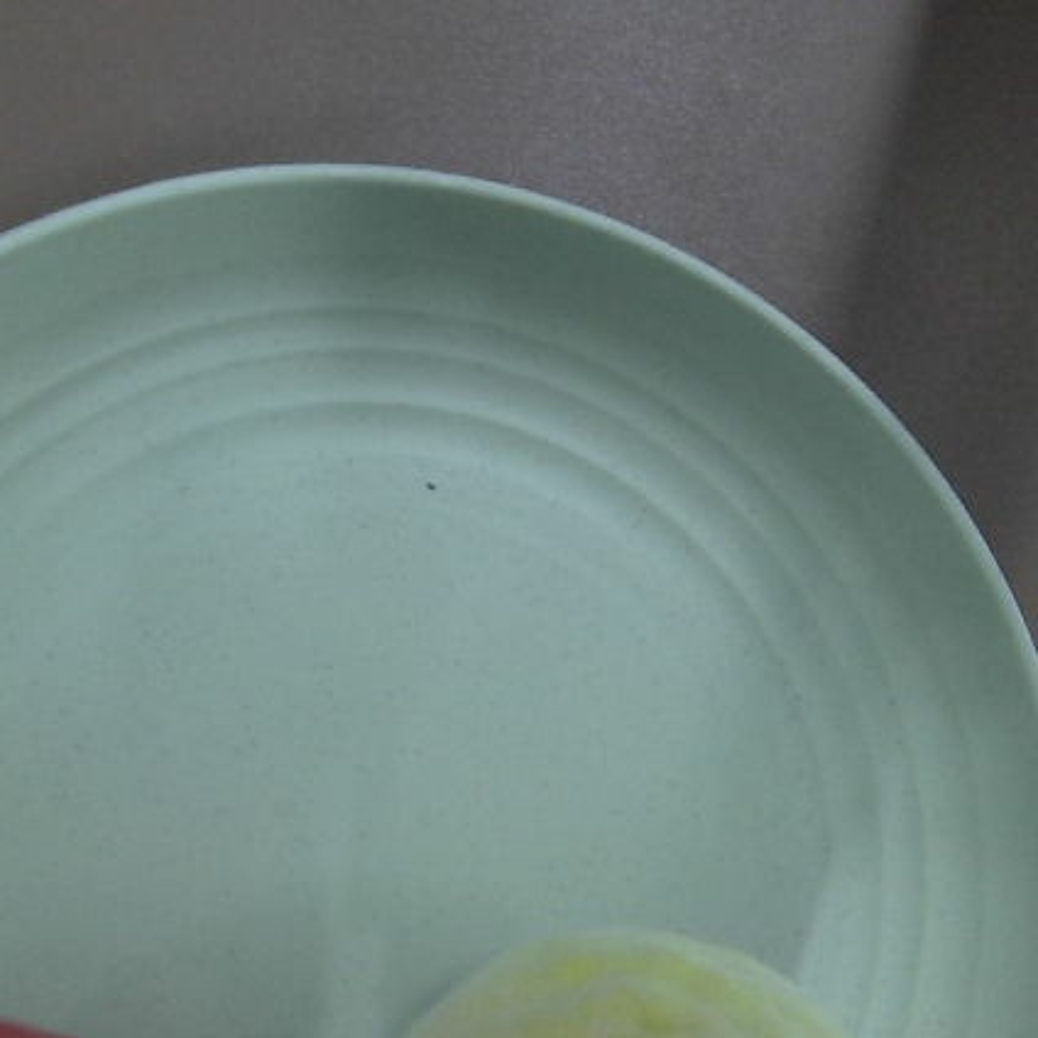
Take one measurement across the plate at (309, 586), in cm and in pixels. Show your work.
Real size ≈ 14.0 cm
Edges: (411, 1017), (414, 173)
Size in the image = sqrt((414 - 411)^2 + (1017 - 173)^2) = 844 px
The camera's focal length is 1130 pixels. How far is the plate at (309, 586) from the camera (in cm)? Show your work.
Depth = focal length * real size / size in the image = 1130 * 14.0 / 844 = 18.7 cm
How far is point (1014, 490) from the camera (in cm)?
21.5
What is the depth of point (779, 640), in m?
0.20
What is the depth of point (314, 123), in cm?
20.1
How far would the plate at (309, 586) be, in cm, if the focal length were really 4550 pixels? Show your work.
Depth = focal length * real size / size in the image = 4550 * 14.0 / 844 = 75.5 cm
